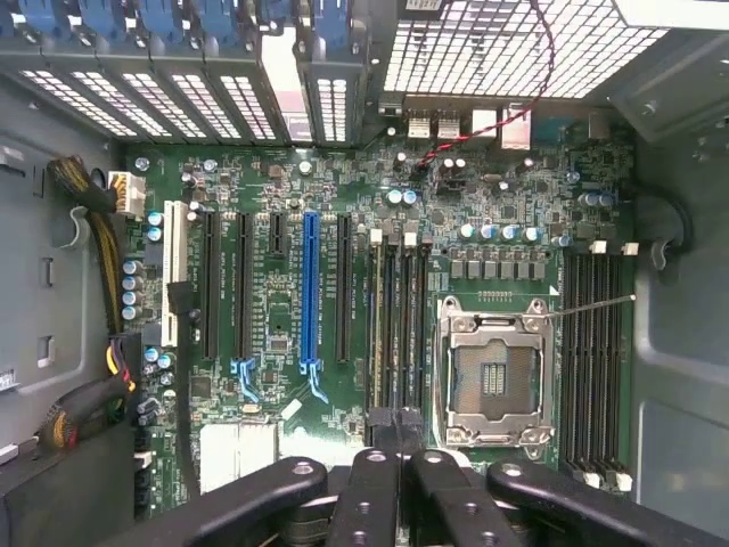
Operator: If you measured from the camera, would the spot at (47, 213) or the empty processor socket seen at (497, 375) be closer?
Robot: spot at (47, 213)
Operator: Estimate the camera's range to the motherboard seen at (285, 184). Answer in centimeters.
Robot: 28.1
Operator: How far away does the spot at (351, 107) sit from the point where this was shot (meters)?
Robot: 0.217
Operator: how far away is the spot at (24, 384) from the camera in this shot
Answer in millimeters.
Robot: 203
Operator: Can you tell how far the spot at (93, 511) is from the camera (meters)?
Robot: 0.214
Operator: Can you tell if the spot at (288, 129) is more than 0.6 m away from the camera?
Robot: No.
